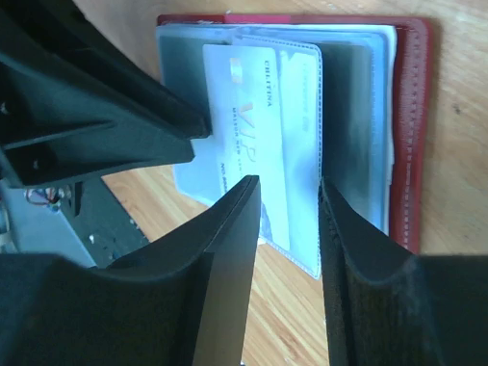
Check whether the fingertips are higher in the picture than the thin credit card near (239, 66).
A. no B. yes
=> A
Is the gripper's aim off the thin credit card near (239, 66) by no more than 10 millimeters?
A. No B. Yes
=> A
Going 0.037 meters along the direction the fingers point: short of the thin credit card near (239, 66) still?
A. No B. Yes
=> B
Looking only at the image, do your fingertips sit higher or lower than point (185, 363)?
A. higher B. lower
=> A
